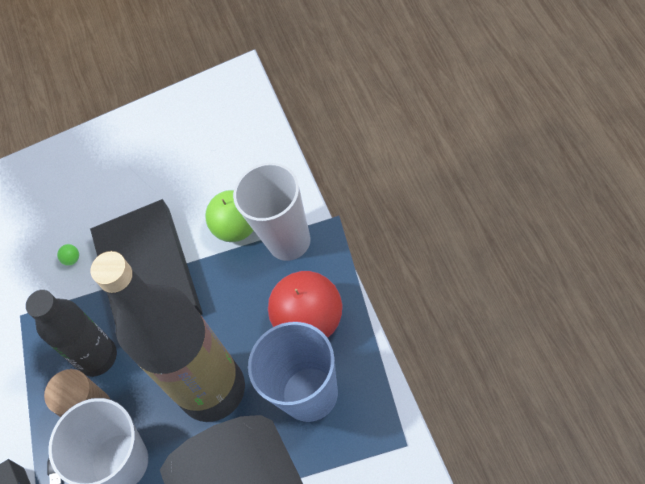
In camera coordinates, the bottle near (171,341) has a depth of 0.882 m.
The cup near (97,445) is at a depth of 1.052 m.
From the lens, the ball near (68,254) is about 1.159 m away.
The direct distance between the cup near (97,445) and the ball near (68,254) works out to 0.239 m.
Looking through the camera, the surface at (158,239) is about 1.138 m away.
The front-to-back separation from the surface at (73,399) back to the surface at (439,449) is 0.748 m.
